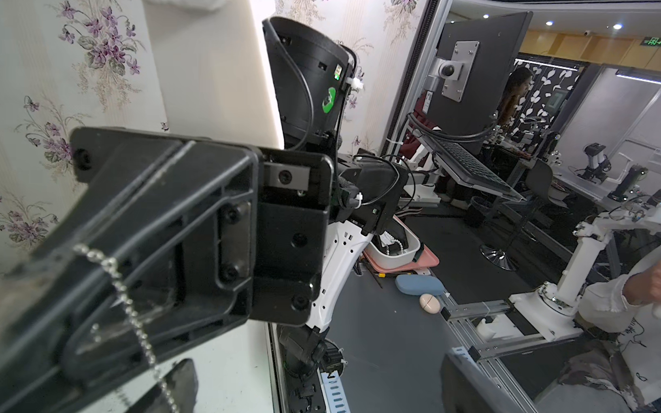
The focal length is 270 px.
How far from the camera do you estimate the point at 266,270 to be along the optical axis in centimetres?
11.8

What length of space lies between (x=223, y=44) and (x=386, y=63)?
621mm

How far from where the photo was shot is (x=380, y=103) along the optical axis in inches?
27.05

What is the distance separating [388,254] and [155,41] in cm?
84.0

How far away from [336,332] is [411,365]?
193 mm

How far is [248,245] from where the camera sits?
0.103 metres

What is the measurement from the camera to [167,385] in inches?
2.98

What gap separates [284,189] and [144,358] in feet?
0.245

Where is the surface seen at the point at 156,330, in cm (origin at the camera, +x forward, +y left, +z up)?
(7.2, 4.8, -3.2)

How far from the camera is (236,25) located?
97 millimetres

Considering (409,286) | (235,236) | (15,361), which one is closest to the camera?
(15,361)

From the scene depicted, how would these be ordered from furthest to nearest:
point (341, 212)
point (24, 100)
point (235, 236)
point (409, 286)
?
point (409, 286) > point (24, 100) > point (341, 212) > point (235, 236)

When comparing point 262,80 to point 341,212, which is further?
point 341,212

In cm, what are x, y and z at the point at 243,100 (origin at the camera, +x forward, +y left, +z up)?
(11.4, 3.6, 4.1)

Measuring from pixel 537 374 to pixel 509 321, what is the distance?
14.1 centimetres

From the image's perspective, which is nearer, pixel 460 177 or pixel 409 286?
pixel 460 177

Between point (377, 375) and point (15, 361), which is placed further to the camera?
point (377, 375)

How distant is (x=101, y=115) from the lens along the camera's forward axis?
1.735 feet

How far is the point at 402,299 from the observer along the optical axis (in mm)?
819

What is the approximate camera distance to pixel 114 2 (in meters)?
0.459

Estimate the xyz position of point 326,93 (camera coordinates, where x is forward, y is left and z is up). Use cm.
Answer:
(18.7, 0.3, 7.1)

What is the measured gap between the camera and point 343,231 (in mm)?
493

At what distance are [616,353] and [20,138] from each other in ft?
4.913
